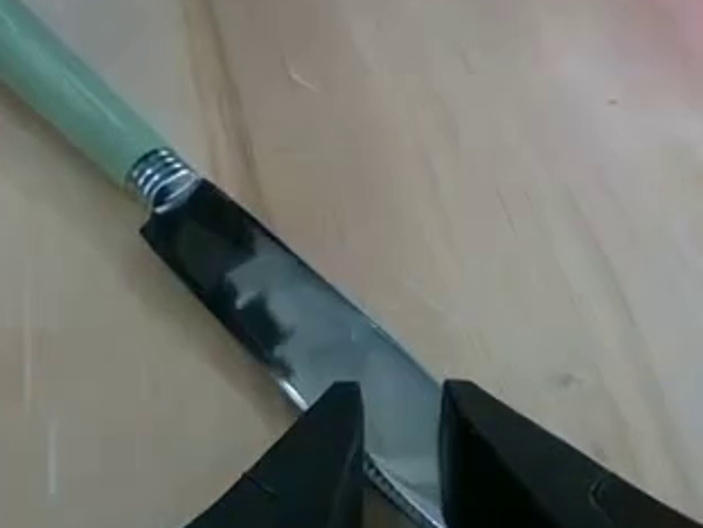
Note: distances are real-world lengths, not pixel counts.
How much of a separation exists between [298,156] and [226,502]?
91 mm

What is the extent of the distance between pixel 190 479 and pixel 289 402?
1.9cm

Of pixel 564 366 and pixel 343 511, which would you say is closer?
pixel 343 511

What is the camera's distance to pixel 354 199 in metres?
0.140

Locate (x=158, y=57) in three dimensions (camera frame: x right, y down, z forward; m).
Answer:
(-0.044, -0.047, 0.169)

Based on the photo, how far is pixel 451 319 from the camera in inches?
4.81

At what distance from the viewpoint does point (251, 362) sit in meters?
0.119

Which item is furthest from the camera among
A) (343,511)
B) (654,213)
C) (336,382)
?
(654,213)

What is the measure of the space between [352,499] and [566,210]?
0.077m

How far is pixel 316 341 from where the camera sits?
0.115m

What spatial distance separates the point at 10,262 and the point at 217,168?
0.043 m

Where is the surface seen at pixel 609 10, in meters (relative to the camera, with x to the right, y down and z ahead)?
(0.061, -0.059, 0.174)

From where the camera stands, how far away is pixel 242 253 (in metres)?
0.124

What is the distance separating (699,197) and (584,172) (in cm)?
2.1

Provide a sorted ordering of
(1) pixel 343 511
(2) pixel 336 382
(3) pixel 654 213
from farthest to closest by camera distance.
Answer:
1. (3) pixel 654 213
2. (2) pixel 336 382
3. (1) pixel 343 511

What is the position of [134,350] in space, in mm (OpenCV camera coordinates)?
(-36, 14, 121)

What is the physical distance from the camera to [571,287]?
0.125 metres

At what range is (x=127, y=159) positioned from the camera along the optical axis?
13.7cm

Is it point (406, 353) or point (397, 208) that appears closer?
point (406, 353)

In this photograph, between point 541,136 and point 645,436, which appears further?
point 541,136

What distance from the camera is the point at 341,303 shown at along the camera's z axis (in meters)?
0.119

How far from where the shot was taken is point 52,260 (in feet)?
0.436

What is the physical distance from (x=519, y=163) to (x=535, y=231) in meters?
0.017
